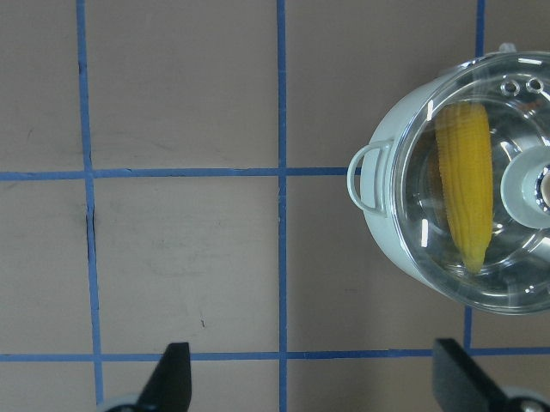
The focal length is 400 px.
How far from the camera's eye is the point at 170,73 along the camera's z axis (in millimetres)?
484

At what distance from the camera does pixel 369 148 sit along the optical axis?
35.1 centimetres

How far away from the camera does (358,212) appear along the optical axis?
50.0 cm

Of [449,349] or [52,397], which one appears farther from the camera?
[52,397]

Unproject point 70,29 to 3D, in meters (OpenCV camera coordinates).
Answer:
(-0.251, -0.212, 0.478)

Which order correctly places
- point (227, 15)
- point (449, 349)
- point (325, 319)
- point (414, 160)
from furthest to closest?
1. point (325, 319)
2. point (227, 15)
3. point (414, 160)
4. point (449, 349)

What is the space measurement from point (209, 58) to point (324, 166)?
0.629ft

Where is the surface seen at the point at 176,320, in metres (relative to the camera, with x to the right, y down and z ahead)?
(-0.132, 0.149, 0.512)

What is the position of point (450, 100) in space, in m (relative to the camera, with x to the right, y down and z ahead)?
(0.157, -0.096, 0.363)

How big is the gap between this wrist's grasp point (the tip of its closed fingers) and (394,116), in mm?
308

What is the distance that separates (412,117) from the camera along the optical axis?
14.08 inches

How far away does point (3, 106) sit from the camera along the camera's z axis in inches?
19.12

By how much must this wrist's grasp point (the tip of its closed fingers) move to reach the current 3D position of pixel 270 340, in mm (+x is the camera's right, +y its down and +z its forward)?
(-23, 117, 355)

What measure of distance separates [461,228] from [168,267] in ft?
1.15

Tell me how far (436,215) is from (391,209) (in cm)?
11.6

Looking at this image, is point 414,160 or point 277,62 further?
point 277,62

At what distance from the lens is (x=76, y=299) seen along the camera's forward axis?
509mm

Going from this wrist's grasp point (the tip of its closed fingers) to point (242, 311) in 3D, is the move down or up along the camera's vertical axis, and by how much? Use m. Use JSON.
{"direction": "down", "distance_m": 0.078}

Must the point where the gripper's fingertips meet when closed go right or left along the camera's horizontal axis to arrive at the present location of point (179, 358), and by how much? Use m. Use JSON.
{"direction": "left", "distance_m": 0.045}

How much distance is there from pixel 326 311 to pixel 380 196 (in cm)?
20.3

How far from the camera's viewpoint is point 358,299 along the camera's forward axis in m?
0.51

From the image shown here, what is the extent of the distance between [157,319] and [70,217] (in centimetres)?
17.0

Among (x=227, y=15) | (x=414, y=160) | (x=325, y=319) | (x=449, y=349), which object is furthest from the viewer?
(x=325, y=319)

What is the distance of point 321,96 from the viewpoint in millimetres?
487

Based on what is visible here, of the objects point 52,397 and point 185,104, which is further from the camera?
point 52,397

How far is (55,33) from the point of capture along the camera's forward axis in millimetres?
478

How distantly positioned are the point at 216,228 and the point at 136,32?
0.846 ft
